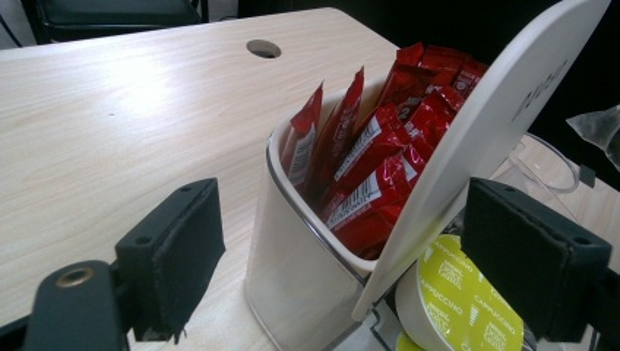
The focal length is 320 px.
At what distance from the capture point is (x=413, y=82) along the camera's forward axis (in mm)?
168

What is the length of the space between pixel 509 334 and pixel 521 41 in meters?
0.122

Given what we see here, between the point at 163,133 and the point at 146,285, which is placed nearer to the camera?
the point at 146,285

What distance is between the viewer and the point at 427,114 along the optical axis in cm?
16.4

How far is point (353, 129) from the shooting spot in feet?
0.488

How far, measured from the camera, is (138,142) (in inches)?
11.26

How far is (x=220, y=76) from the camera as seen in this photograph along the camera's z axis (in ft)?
1.247

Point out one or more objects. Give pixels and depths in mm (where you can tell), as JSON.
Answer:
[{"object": "lid", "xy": [484, 139]}, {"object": "red sachets", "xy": [380, 146], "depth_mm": 131}, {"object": "capsule", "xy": [455, 300], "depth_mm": 130}]

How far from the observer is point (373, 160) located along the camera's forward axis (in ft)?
0.444

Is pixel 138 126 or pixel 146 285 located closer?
pixel 146 285

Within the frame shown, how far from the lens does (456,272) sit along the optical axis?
139mm

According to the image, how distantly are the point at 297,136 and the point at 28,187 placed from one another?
238mm

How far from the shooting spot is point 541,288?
0.064 m

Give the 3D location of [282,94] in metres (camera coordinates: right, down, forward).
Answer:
(-0.033, -0.100, 0.389)

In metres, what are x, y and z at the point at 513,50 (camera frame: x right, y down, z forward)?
(0.039, -0.024, 0.061)

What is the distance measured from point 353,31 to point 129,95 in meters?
0.400

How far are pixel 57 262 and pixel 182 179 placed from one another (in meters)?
0.102

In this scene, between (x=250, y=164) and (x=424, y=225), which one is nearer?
(x=424, y=225)
